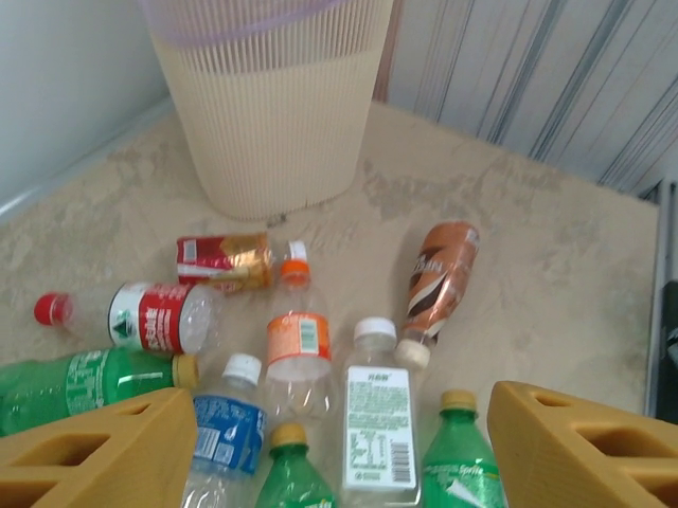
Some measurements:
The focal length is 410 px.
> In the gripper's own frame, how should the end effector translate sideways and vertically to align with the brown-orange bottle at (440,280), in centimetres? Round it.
It's 10 cm right and 13 cm down in the gripper's frame.
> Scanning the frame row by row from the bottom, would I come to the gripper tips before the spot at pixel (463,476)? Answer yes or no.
No.
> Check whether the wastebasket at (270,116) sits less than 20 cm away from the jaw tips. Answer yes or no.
no
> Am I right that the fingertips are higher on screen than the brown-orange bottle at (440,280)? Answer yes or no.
No.
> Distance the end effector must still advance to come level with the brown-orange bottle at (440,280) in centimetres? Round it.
29 cm forward.
